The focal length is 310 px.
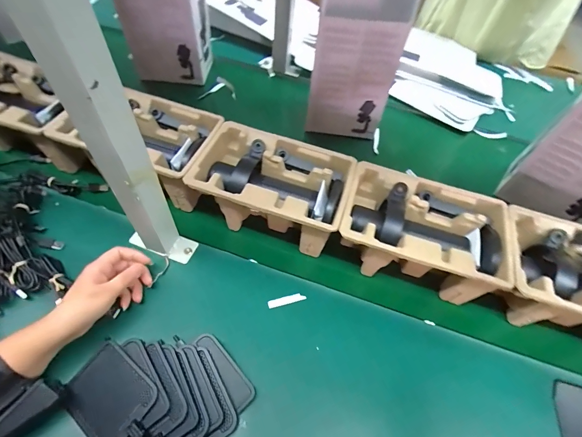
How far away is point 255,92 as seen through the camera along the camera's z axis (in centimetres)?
76.4

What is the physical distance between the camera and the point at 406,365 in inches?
16.15

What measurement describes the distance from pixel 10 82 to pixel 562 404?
883 mm

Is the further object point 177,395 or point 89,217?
point 89,217

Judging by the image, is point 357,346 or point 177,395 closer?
point 177,395

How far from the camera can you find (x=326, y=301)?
0.449m

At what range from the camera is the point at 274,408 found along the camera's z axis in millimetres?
399

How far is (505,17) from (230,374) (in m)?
1.000

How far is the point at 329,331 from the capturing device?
430mm

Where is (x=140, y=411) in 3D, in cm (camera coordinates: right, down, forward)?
(-16.6, 21.2, 34.2)

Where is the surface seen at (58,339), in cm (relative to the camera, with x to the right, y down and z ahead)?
(-26.7, 13.8, 35.7)

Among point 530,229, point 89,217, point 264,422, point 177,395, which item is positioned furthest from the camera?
point 89,217

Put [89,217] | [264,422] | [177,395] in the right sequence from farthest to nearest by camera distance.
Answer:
[89,217] → [264,422] → [177,395]

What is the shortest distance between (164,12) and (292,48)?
0.930 feet

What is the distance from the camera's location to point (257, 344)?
42.4 centimetres

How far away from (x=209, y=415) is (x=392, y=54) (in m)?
0.586

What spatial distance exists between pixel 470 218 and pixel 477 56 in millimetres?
647

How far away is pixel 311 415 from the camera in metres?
0.399

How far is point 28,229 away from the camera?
0.475 metres

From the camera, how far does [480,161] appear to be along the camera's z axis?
28.50 inches

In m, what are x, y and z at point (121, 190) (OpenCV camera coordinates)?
(-0.197, -0.033, 0.361)

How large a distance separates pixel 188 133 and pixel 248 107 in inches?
12.20

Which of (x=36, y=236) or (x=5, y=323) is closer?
(x=5, y=323)
